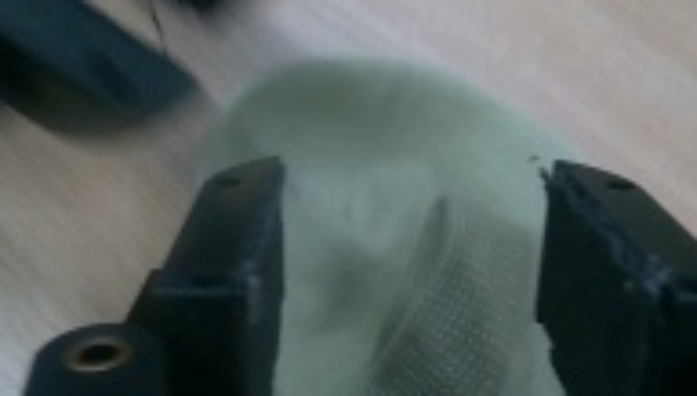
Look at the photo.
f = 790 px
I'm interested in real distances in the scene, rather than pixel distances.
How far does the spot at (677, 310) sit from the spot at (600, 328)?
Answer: Somewhere around 1.2 cm.
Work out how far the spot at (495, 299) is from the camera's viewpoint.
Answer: 12.2 cm from the camera.
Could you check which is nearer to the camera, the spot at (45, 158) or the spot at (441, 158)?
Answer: That would be the spot at (441, 158).
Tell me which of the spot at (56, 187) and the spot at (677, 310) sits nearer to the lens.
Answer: That would be the spot at (677, 310).
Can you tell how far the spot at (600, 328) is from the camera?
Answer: The camera is 7.9 cm from the spot at (600, 328).
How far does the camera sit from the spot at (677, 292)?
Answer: It's 6.8 cm away.
